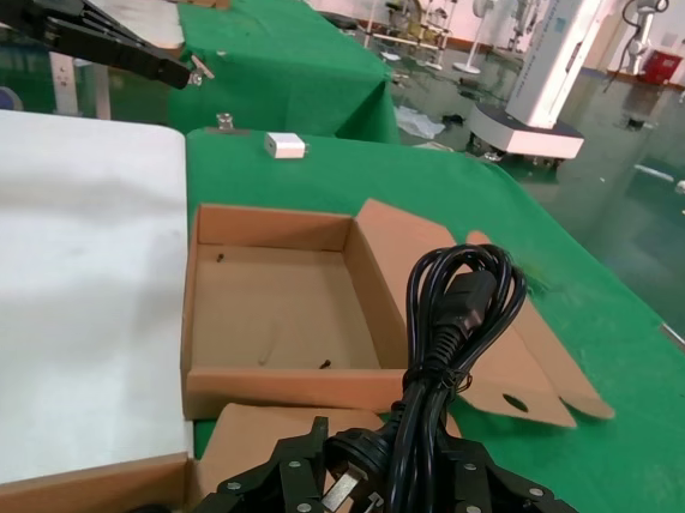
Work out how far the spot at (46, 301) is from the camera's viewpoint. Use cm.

Around 42.3 centimetres

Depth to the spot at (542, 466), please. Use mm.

Around 385 millimetres

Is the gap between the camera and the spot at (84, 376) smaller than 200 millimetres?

Nope

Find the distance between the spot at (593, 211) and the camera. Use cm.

Around 297.2 centimetres

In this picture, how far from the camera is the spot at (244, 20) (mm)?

Around 1556 millimetres

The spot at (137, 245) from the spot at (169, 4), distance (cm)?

Around 140.3 centimetres

